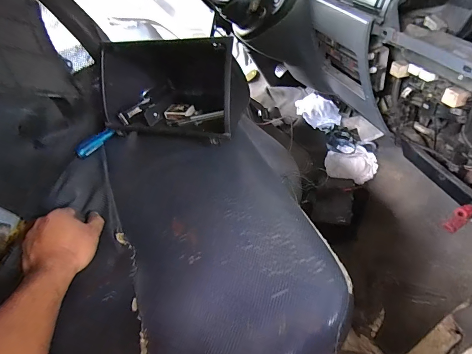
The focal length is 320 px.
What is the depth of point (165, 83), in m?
0.569
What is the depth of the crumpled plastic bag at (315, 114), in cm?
117.5
